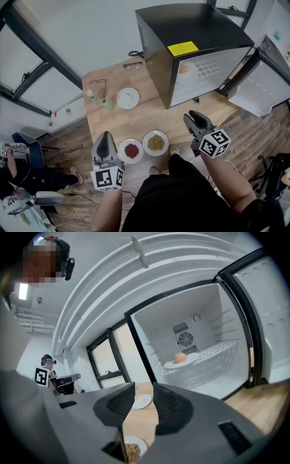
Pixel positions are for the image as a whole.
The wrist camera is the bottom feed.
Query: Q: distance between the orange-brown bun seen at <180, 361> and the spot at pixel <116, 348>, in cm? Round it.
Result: 114 centimeters
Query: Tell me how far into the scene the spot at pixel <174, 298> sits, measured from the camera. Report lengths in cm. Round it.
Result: 19 centimeters
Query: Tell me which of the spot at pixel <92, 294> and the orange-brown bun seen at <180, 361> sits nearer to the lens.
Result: the orange-brown bun seen at <180, 361>
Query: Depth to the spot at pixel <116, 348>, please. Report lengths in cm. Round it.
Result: 118 centimeters
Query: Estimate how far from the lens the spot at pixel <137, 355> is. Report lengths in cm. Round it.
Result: 113 centimeters
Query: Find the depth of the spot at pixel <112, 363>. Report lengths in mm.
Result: 1272 millimeters
